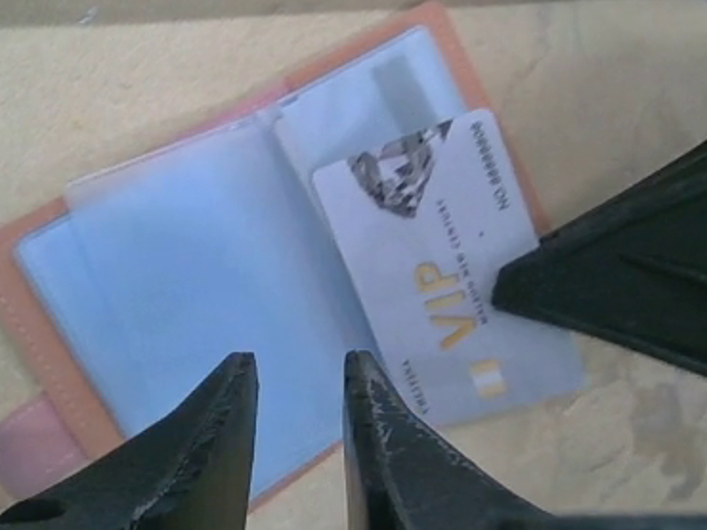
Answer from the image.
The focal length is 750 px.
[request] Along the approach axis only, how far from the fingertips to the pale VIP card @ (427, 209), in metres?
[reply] 0.073
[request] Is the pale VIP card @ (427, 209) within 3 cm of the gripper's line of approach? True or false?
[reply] False
